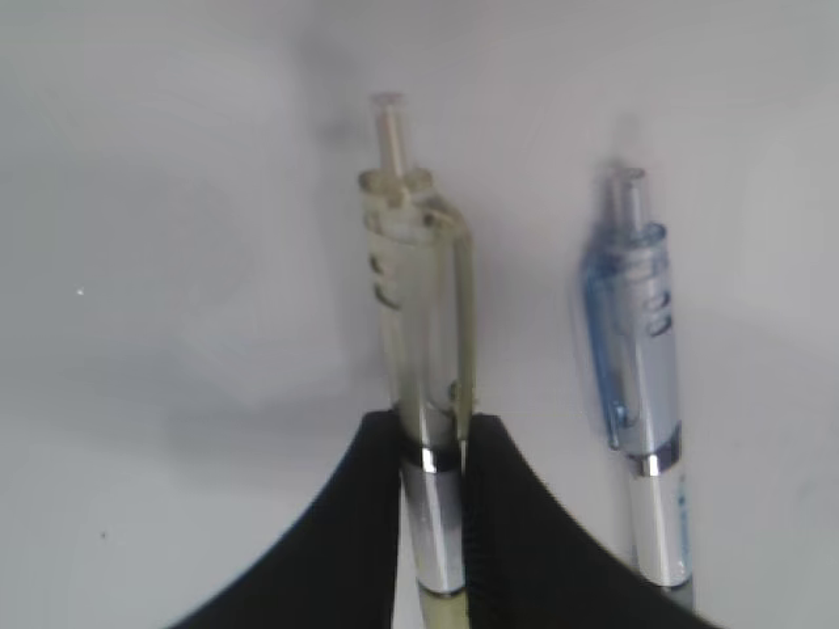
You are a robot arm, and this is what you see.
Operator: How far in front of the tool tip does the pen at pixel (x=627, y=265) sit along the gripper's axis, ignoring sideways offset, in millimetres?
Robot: about 14 millimetres
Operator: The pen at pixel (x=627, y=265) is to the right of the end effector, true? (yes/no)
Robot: yes
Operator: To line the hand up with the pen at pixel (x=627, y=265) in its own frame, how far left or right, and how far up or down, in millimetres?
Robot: 36 millimetres to the right, 34 millimetres up
